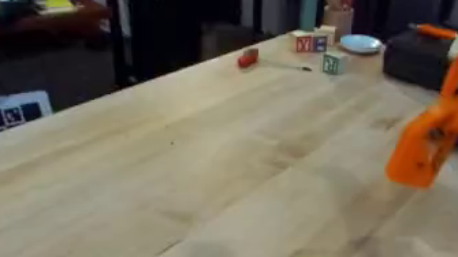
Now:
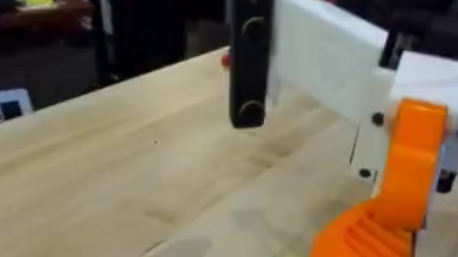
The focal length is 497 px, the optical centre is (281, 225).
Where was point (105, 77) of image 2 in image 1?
[123, 79]
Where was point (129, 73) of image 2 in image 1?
[146, 75]
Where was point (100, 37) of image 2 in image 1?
[118, 40]
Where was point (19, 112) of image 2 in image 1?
[39, 114]
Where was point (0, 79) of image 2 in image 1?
[21, 82]
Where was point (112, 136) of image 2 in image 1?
[130, 137]
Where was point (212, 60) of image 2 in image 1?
[228, 62]
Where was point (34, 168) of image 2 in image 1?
[54, 169]
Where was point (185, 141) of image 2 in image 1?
[201, 142]
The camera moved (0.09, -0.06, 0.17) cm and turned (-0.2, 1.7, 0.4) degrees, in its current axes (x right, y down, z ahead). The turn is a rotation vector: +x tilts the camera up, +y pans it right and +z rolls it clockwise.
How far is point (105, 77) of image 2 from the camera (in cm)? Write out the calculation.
Same point in image 1: (123, 79)
Lens distortion: small
With the camera's turn undone = (123, 79) rotated by (0.2, -1.7, -0.4) degrees = (105, 77)
Disparity in x = 105 - 105 = 0 px, too small to triangulate
Estimated depth ~ 276.3 cm
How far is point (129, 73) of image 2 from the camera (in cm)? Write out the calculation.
Same point in image 1: (146, 75)
Lens distortion: small
With the camera's turn undone = (146, 75) rotated by (0.2, -1.7, -0.4) degrees = (129, 73)
Disparity in x = 129 - 129 = 0 px, too small to triangulate
Estimated depth ~ 263.4 cm
